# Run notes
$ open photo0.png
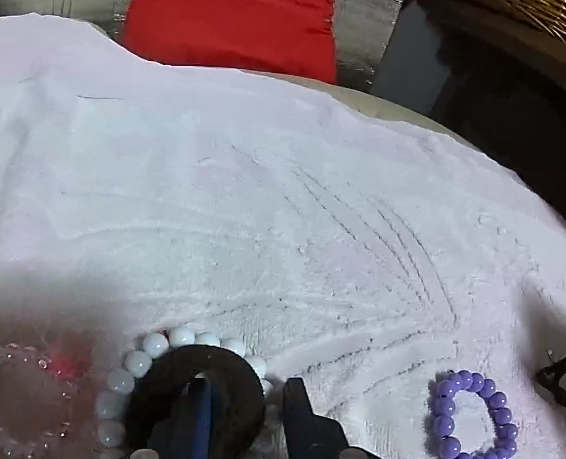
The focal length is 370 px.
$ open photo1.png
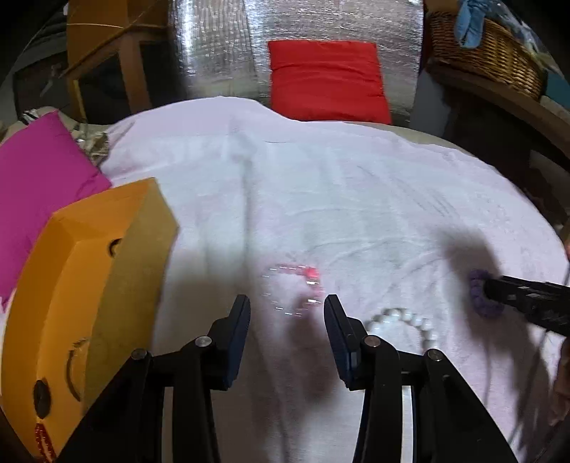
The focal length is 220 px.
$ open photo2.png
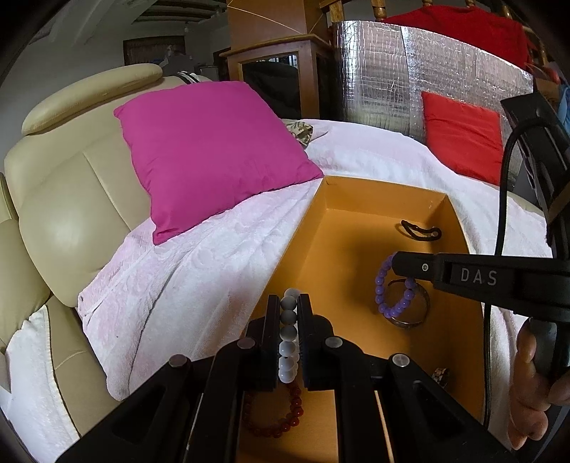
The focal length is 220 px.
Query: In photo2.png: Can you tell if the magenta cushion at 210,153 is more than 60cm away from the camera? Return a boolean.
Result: False
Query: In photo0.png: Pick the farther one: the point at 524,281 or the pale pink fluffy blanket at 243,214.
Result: The point at 524,281
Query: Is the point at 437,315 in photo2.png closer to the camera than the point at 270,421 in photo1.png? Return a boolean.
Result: False
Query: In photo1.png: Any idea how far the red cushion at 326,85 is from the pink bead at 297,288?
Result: About 66.6cm
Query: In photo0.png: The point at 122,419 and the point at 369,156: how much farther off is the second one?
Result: About 21.6cm
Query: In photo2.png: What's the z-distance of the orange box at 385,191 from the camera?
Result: About 29.9cm
